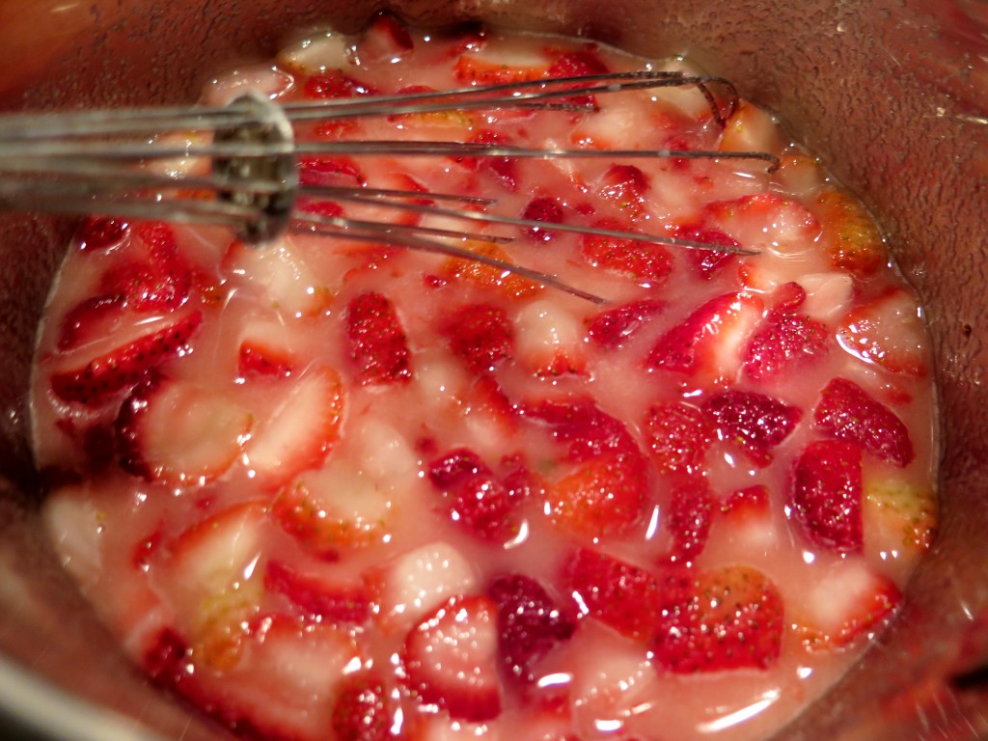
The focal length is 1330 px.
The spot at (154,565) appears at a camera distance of 0.238m.
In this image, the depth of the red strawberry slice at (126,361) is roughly 0.254m.
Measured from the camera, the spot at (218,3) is 0.295m away.
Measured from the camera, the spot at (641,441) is 0.254m away.
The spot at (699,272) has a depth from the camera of 0.279m.
